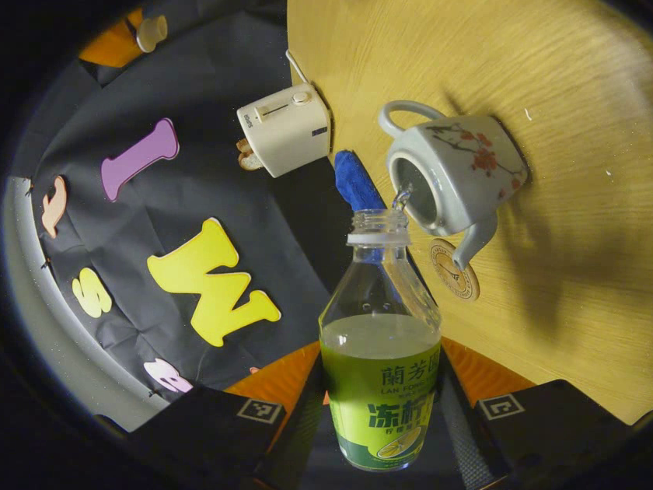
Prompt: Let me know whether the spot at pixel (353, 335) is farther from the camera than 4 centimeters. Answer in JSON.
Response: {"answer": true}

Prompt: What is the depth value of the spot at pixel (408, 280) (centimetres)? Roughly is fine. Answer in JSON.
Response: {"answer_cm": 9}

Prompt: distance from camera to the spot at pixel (381, 317) (centimetres)? Roughly is fine. Answer in JSON.
Response: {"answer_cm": 9}

Prompt: Which would the camera see as farther away: the spot at pixel (485, 262) or the spot at pixel (237, 310)? Answer in JSON.
Response: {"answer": "spot at pixel (237, 310)"}

Prompt: i need the depth for the spot at pixel (520, 112)
In centimetres, please. Roughly is fine. Answer in JSON.
Response: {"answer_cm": 7}

